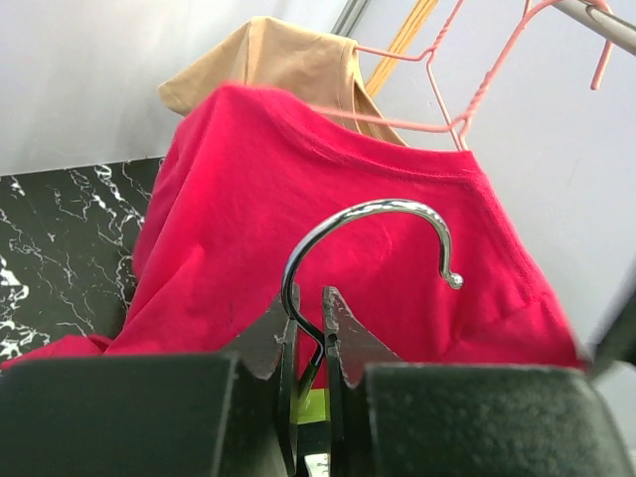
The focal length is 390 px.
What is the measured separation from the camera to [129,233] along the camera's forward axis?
25.10 inches

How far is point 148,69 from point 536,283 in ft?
2.056

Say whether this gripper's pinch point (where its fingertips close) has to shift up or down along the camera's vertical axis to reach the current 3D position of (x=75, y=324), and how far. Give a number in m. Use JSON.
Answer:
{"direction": "down", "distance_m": 0.090}

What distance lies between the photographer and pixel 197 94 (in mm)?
563

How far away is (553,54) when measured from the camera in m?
0.628

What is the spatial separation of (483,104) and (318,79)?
0.400m

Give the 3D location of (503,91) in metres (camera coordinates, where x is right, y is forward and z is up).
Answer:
(0.329, 0.687, 0.269)

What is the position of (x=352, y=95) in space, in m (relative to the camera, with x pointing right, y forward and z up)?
(0.038, 0.445, 0.168)

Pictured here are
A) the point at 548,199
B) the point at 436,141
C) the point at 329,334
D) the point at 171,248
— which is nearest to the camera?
the point at 329,334

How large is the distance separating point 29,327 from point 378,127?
0.496 m

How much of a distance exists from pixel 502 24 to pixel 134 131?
26.49 inches

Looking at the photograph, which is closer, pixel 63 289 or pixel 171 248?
pixel 171 248

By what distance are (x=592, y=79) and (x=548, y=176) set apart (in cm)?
16.2

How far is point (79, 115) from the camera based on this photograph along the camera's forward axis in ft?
1.968

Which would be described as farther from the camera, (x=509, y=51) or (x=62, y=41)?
(x=509, y=51)

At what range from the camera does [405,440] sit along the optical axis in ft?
0.099

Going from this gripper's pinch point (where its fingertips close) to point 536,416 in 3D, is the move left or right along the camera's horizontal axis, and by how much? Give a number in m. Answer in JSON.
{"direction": "right", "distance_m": 0.019}

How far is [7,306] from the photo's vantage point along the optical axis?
1.578 feet

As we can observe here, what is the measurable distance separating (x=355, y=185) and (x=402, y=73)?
560mm

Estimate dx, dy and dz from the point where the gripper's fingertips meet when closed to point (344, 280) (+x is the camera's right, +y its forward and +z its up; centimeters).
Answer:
(2.4, 19.9, -1.5)

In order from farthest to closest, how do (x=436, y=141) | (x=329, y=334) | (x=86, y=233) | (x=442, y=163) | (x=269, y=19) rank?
1. (x=436, y=141)
2. (x=86, y=233)
3. (x=269, y=19)
4. (x=442, y=163)
5. (x=329, y=334)

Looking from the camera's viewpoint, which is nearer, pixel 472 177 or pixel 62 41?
pixel 472 177

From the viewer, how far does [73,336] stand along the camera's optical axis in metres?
0.495

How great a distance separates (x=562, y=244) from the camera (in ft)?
2.281

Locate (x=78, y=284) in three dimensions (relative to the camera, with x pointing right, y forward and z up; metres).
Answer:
(-0.341, 0.542, -0.060)

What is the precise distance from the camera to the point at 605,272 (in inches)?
26.30

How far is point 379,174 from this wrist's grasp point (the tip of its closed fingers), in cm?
19.1
